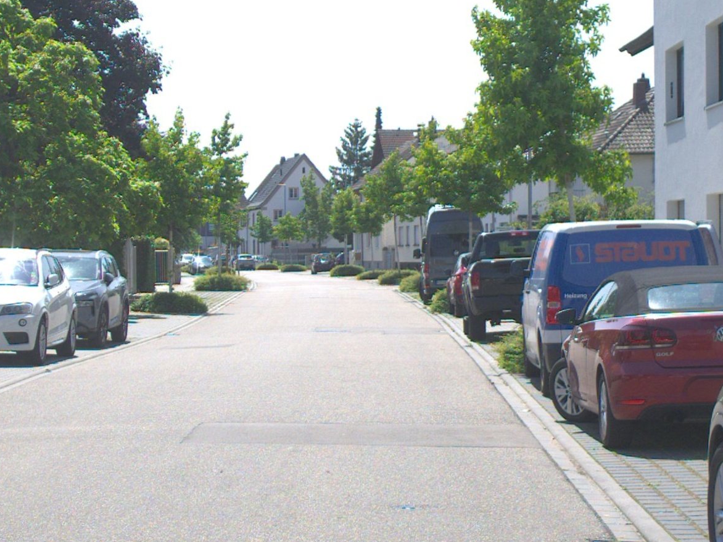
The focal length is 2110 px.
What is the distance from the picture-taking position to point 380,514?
42.8ft

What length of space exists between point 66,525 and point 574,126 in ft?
56.8

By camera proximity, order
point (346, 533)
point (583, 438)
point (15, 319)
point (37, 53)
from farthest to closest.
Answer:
point (37, 53) > point (15, 319) > point (583, 438) > point (346, 533)

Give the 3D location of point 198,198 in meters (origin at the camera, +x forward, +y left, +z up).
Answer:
(58.09, 4.49, 1.97)

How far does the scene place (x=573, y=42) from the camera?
28292 millimetres

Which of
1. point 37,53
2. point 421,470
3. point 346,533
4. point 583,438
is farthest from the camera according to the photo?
point 37,53

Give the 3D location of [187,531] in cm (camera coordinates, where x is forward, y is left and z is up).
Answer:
(1204, 99, -148)

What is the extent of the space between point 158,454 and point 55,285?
14.5 meters

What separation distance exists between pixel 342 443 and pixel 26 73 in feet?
112

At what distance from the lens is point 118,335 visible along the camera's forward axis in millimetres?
36512

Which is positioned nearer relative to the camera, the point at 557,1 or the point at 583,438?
the point at 583,438

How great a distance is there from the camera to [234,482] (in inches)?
577

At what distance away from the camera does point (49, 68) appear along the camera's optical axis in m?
50.2

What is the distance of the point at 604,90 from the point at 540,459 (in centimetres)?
1170

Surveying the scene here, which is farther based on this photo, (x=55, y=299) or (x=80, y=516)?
(x=55, y=299)

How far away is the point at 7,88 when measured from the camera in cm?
4897

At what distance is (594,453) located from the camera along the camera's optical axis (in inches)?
670

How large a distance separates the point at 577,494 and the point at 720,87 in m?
23.6

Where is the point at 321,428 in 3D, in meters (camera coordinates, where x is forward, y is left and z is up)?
(18.90, 0.36, -1.40)

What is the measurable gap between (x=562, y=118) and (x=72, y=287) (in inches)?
324

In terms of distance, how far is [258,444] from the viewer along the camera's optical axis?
57.1ft

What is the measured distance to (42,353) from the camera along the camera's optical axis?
1183 inches

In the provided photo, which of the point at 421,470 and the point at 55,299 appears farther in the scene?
the point at 55,299
